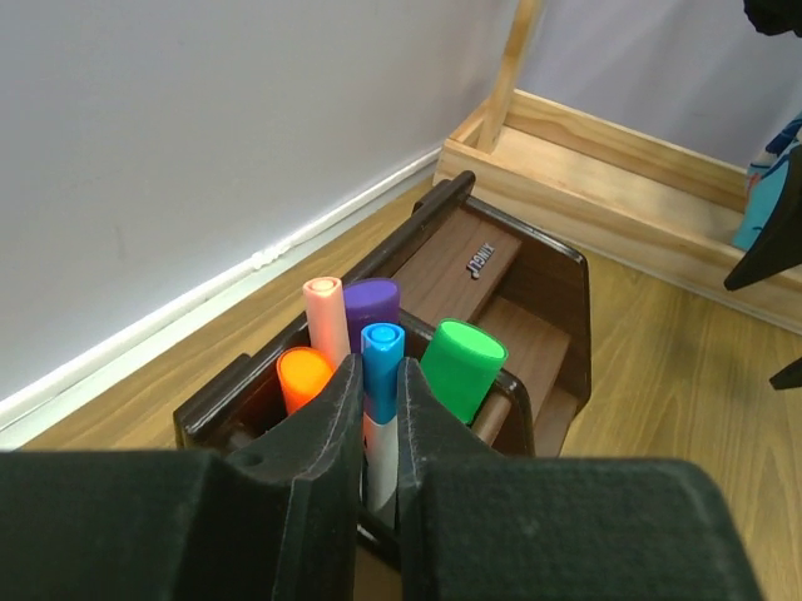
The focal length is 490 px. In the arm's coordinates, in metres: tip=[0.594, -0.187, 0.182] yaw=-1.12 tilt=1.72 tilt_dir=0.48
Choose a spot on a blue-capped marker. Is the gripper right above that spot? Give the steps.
Blue-capped marker: pixel (382, 338)
Where the gripper would land: (383, 368)
Error right in the picture ~ -0.002 m
Error up in the picture ~ -0.002 m
Picture right, in the arm's axes = (cos(yaw), sin(yaw)) = (cos(-1.12), sin(-1.12)) = (0.436, -0.900)
Picture up, in the arm's axes = (-sin(yaw), cos(yaw)) = (0.900, 0.436)
Move = error right * picture right + error up * picture up = -0.002 * (0.436, -0.900) + (-0.002) * (0.900, 0.436) = (-0.003, 0.001) m
Target = tip + move = (0.594, -0.187) + (-0.003, 0.001) = (0.591, -0.186) m
Distance to move = sqrt((-0.003)**2 + 0.001**2) = 0.003 m
Lined up (within 0.02 m)? 0.003 < 0.02, so yes
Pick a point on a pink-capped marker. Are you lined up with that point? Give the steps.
Pink-capped marker: pixel (321, 291)
Where the gripper would land: (383, 368)
Error right in the picture ~ -0.022 m
Error up in the picture ~ 0.018 m
Picture right, in the arm's axes = (cos(yaw), sin(yaw)) = (cos(-1.12), sin(-1.12)) = (0.436, -0.900)
Picture up, in the arm's axes = (-sin(yaw), cos(yaw)) = (0.900, 0.436)
Move = error right * picture right + error up * picture up = -0.022 * (0.436, -0.900) + 0.018 * (0.900, 0.436) = (0.007, 0.028) m
Target = tip + move = (0.594, -0.187) + (0.007, 0.028) = (0.601, -0.159) m
Distance to move = sqrt(0.007**2 + 0.028**2) = 0.029 m
Lined up (within 0.02 m)? 0.029 >= 0.02, so no
